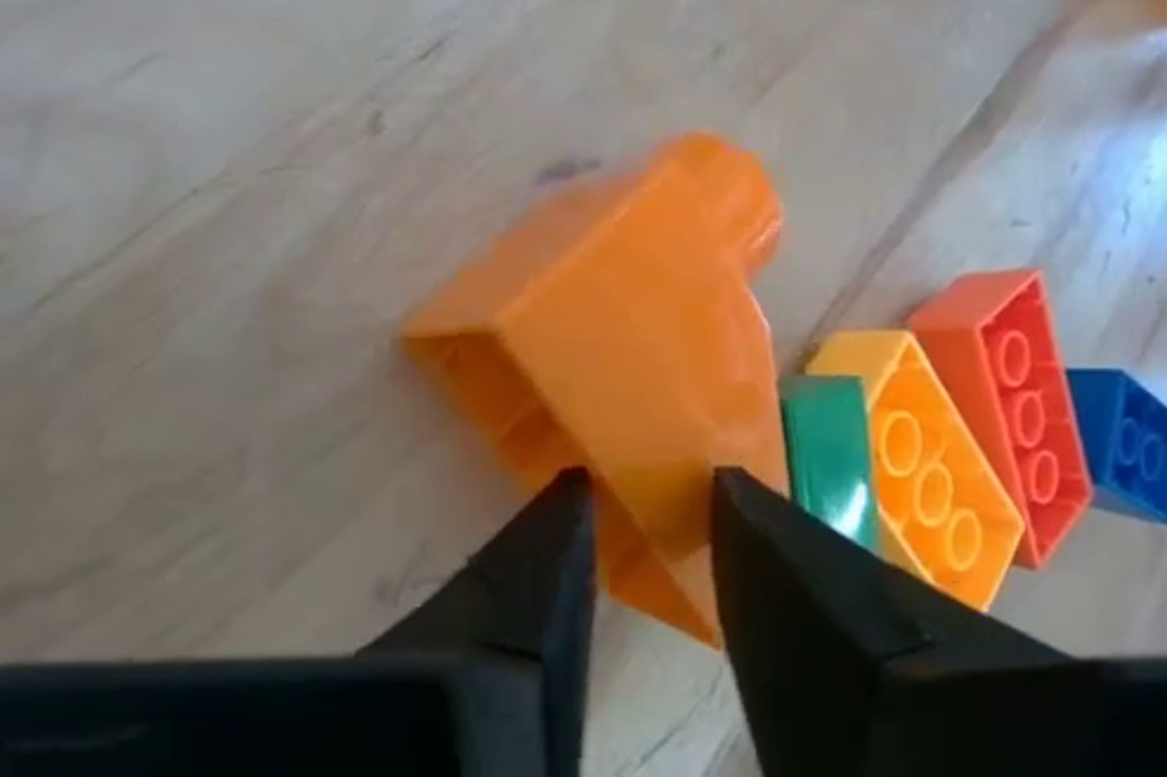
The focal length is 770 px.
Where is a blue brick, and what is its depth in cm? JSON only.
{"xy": [1130, 426], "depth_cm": 20.7}
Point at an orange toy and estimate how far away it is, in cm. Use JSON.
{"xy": [953, 525], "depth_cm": 15.7}
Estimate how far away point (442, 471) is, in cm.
11.8
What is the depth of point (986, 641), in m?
0.059
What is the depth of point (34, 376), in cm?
8.9
